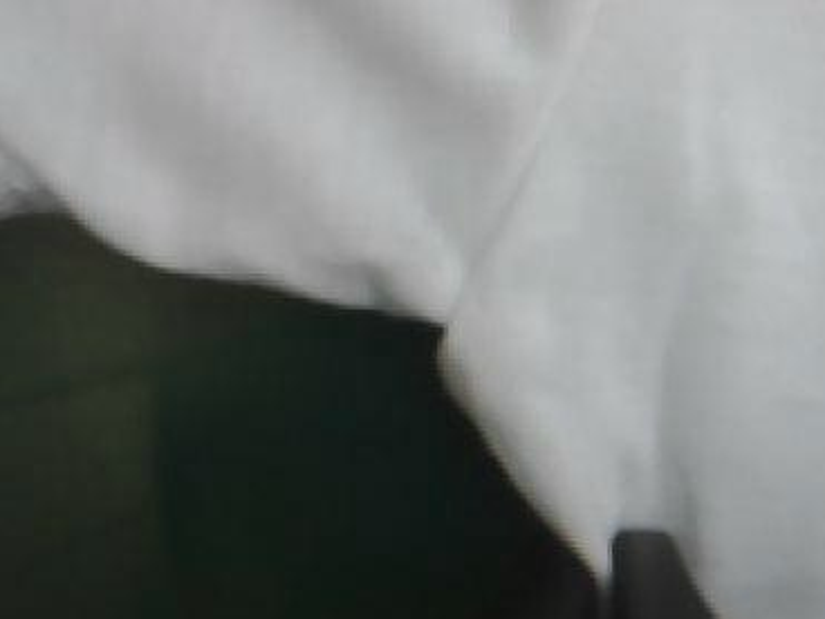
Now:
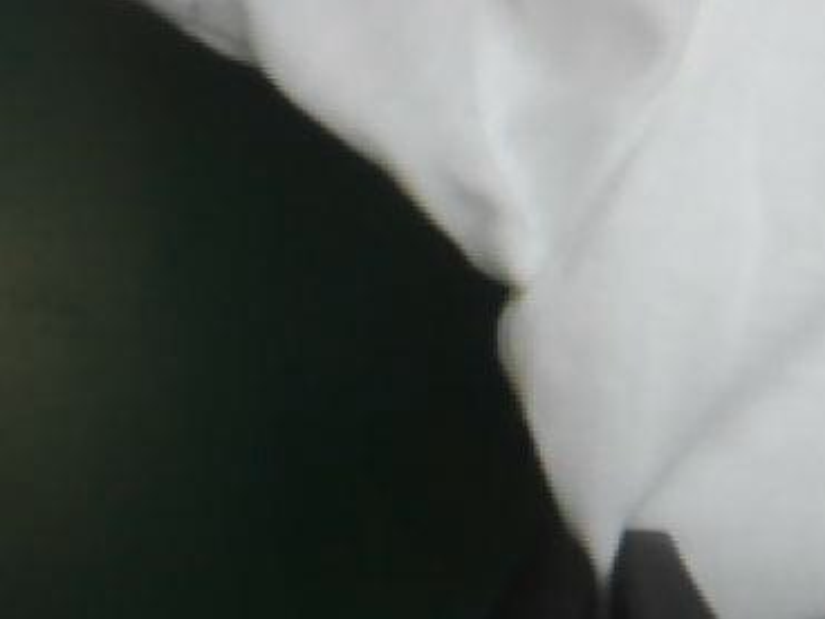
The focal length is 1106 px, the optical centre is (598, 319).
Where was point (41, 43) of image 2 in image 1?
out of view
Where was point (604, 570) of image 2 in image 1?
on the gripper
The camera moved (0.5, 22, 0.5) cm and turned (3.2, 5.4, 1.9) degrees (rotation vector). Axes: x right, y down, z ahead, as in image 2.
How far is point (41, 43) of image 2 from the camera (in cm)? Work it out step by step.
Same point in image 1: out of view, so can't triangulate
Depth by eye: about 13.9 cm
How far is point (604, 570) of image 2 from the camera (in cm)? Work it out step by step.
Same point in image 1: it moves with the camera, so can't triangulate
Depth by eye: about 10.6 cm
